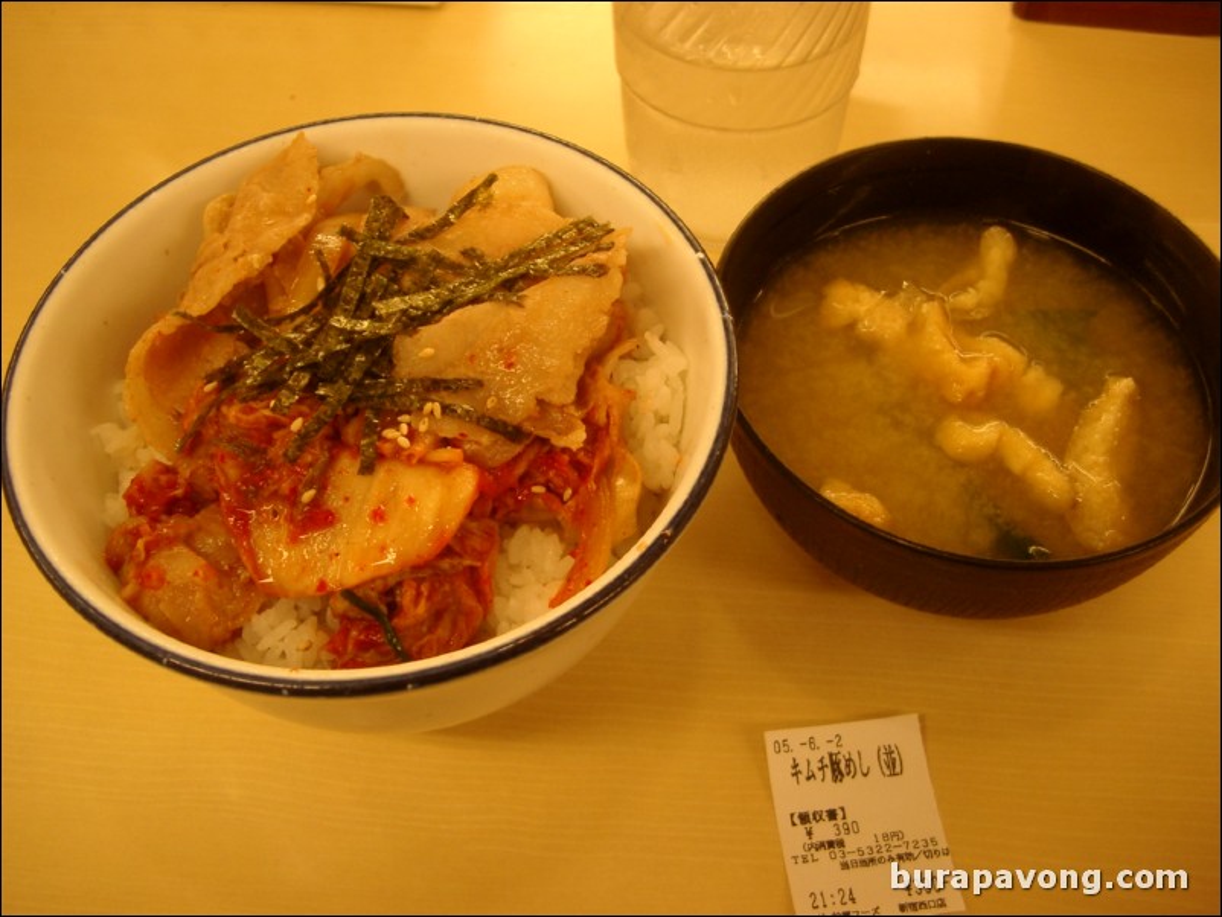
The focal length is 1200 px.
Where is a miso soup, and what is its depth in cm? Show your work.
Location: (977, 389)
Edges: (744, 325), (1206, 453)
Size in pixels = √((1206 − 744)² + (453 − 325)²) = 479 px
Real size ≈ 10.7 cm
Depth = focal length × real size / size in pixels = 1200 × 10.7 / 479 = 26.8 cm
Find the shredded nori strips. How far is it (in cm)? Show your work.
Location: (377, 317)
Edges: (179, 442), (593, 220)
Size in pixels = √((593 − 179)² + (442 − 220)²) = 470 px
Real size ≈ 9.1 cm
Depth = focal length × real size / size in pixels = 1200 × 9.1 / 470 = 23.2 cm
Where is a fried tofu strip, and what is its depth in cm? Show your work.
Location: (1102, 466)
Edges: (1093, 549), (1113, 377)
Size in pixels = √((1113 − 1093)² + (549 − 377)²) = 173 px
Real size ≈ 3.7 cm
Depth = focal length × real size / size in pixels = 1200 × 3.7 / 173 = 25.7 cm
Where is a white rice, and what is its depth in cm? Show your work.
Location: (518, 549)
Edges: (111, 526), (678, 439)
Size in pixels = √((678 − 111)² + (526 − 439)²) = 574 px
Real size ≈ 11.2 cm
Depth = focal length × real size / size in pixels = 1200 × 11.2 / 574 = 23.4 cm
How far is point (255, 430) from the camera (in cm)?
22.5
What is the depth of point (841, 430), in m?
0.264
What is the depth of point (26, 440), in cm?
21.6
